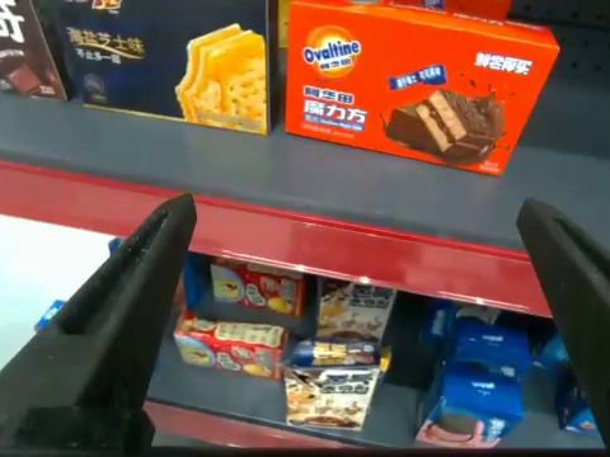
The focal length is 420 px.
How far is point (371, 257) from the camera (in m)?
0.267
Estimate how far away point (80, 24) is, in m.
0.284
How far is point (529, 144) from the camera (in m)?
0.362
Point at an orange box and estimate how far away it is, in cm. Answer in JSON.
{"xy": [416, 81], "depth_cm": 27.9}
